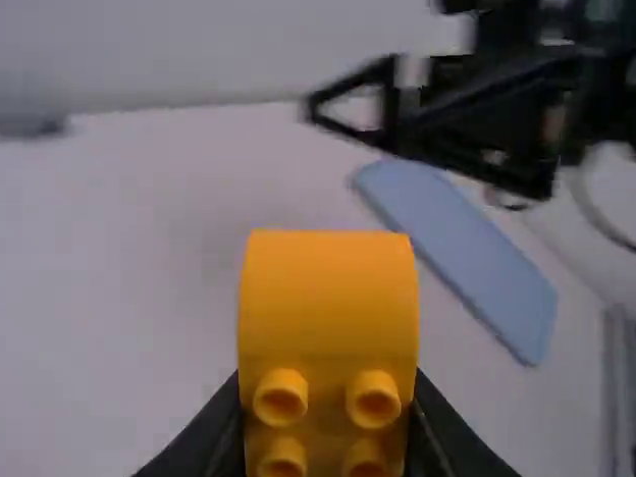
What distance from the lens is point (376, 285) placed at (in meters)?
0.07

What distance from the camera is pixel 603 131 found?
9.14 inches

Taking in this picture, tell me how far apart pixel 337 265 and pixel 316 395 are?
0.02 m

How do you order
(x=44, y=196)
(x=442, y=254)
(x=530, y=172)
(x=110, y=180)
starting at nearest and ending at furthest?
(x=530, y=172) < (x=44, y=196) < (x=110, y=180) < (x=442, y=254)

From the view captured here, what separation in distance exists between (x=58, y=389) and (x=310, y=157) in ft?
1.38

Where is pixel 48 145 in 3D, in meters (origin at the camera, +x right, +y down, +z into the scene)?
(-0.239, -0.082, 0.353)

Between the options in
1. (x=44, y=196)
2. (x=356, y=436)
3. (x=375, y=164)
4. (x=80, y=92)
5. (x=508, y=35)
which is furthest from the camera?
(x=375, y=164)

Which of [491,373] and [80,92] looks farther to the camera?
[491,373]

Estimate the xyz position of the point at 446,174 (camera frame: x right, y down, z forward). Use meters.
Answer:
(0.265, -0.131, 0.815)

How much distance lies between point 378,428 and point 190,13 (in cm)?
48.5

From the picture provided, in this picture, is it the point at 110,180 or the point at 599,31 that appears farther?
the point at 110,180

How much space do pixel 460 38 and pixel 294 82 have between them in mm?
472

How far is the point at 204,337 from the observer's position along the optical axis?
0.32m

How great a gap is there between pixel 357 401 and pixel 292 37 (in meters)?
0.61

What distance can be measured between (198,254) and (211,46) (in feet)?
0.94

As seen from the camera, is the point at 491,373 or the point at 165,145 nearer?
the point at 165,145

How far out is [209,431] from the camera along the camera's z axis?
0.06 meters

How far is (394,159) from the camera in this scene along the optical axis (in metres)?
0.72

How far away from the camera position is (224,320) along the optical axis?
335 mm

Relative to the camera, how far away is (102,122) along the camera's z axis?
406 mm

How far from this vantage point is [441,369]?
1.443 feet

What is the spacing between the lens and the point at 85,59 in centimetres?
39.4

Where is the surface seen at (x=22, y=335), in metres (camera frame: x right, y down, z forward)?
(-0.186, 0.062, 0.252)
